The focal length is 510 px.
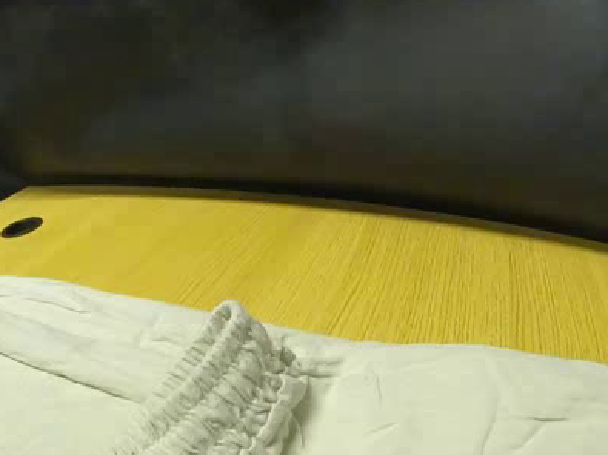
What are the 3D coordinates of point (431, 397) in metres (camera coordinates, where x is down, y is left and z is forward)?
(0.094, -0.066, 0.230)

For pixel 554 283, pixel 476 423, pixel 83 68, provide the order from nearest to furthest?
pixel 476 423
pixel 554 283
pixel 83 68

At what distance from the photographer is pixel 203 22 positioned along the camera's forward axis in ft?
1.501

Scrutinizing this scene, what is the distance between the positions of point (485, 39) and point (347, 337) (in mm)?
323

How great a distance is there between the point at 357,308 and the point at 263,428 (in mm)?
188

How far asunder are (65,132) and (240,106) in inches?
9.45

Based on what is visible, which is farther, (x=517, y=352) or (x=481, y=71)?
(x=481, y=71)

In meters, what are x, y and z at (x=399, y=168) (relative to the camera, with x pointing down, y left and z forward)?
(-0.071, -0.096, 0.500)

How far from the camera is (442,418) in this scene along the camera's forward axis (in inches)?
8.53

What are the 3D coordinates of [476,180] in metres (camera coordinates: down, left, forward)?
(-0.060, -0.170, 0.476)

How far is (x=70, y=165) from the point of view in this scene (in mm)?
611

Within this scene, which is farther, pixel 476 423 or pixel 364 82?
pixel 364 82

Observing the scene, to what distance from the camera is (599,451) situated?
18.6 cm

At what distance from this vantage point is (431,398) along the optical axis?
0.229 m

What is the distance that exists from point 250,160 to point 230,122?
0.055m

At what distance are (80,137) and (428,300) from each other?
0.467m

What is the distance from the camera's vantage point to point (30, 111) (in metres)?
0.555

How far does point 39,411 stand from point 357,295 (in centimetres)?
25.6

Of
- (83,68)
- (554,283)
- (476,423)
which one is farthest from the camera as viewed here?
(83,68)

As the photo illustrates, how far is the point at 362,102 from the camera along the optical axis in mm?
472

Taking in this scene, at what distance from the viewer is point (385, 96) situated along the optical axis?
461mm

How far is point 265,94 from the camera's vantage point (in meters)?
0.494

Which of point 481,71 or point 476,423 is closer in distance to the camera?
point 476,423
